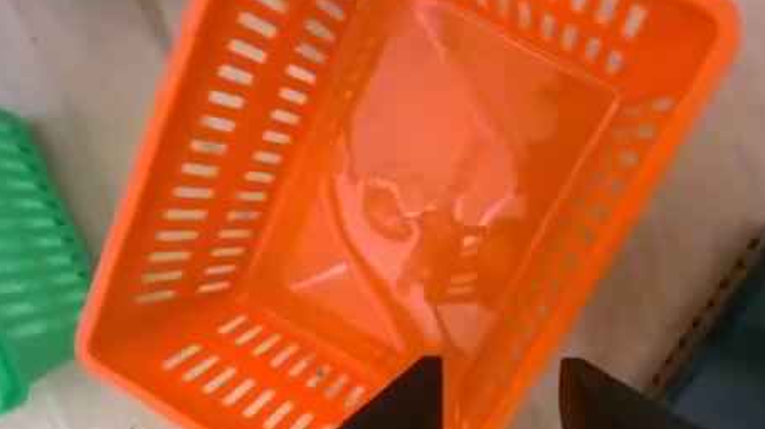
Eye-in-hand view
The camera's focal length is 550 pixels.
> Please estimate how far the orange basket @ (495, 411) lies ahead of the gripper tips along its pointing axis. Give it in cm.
2.2 cm.
